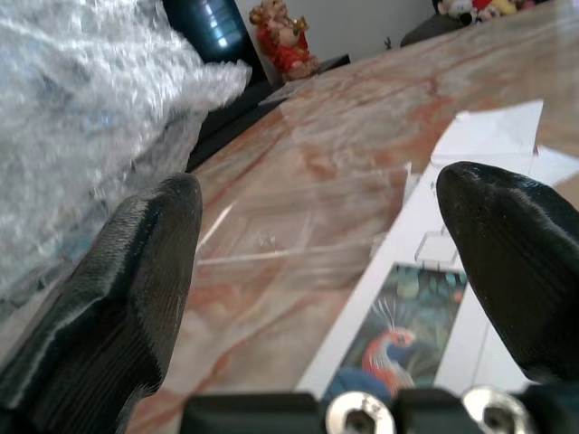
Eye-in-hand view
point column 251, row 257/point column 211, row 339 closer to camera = point column 211, row 339
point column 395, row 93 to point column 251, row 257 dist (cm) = 34.6
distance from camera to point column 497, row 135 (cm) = 24.7
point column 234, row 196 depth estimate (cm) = 43.0
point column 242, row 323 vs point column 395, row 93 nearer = point column 242, row 323
